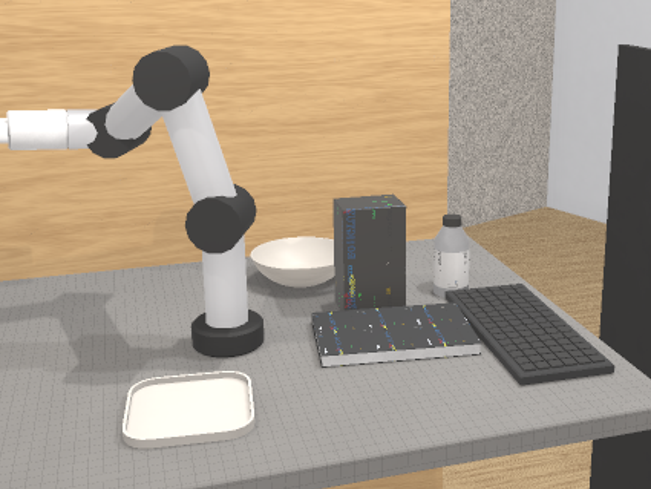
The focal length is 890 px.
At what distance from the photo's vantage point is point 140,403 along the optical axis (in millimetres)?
1089

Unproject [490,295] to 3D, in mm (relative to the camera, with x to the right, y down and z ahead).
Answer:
(252, 77, 1344)

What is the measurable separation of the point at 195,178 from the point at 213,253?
4.02 inches

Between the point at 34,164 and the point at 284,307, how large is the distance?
558 millimetres

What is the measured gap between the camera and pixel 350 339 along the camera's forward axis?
120.8 cm

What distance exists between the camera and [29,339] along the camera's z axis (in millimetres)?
1286

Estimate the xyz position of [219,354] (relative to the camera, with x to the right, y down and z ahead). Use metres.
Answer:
(-0.138, 0.145, 1.203)

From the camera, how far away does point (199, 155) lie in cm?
114.3

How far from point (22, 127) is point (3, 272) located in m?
0.46

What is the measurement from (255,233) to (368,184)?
0.24 metres

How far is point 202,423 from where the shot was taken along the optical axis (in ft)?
3.41

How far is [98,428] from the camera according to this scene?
3.427ft

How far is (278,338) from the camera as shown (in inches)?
49.69

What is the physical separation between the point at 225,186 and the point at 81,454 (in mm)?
369

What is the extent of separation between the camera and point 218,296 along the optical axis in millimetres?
1199

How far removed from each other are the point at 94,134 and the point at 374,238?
429mm

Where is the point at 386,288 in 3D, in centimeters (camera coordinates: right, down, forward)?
(9.1, 6.6, 132.2)

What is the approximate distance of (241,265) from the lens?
119.8 centimetres
